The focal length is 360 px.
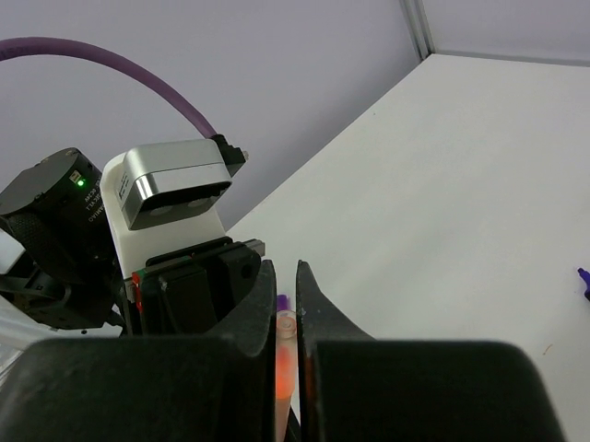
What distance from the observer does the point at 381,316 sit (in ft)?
1.453

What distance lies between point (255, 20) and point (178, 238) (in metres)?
0.575

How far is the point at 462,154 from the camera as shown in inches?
21.44

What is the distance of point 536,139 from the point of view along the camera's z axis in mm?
493

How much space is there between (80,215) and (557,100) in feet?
2.040

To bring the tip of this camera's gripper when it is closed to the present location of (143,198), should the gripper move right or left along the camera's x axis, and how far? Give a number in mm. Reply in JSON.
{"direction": "left", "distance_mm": 55}

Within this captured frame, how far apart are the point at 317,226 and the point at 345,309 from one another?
171 millimetres

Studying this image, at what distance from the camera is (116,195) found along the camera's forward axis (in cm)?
15.8

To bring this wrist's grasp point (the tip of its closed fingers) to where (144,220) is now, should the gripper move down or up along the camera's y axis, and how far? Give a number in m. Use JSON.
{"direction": "up", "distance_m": 0.021}

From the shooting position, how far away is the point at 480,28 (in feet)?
2.173

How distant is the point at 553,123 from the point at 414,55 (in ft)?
1.327

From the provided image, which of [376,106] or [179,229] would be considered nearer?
[179,229]

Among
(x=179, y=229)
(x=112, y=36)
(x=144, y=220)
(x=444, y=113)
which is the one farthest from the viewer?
(x=444, y=113)

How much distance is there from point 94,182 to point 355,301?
0.352 meters

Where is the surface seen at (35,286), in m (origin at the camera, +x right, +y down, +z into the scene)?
(-0.185, 0.047, 0.257)

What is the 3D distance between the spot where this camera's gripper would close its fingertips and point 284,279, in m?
0.025

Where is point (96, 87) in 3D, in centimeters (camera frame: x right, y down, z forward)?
(-31.2, -21.3, 56.6)

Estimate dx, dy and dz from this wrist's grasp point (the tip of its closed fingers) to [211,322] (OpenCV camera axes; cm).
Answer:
(-3.7, 2.7, 2.3)

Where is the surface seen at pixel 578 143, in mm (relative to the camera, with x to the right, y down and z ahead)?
(367, -102, 459)

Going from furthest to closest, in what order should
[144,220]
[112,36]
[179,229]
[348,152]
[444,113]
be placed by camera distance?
[348,152], [444,113], [112,36], [179,229], [144,220]

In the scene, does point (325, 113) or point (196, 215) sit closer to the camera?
point (196, 215)

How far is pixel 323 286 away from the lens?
0.517 m

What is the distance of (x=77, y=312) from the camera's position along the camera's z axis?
25.3 cm

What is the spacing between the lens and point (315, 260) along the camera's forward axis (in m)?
0.557

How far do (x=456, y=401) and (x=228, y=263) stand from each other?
0.155 metres

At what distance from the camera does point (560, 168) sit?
45.0cm
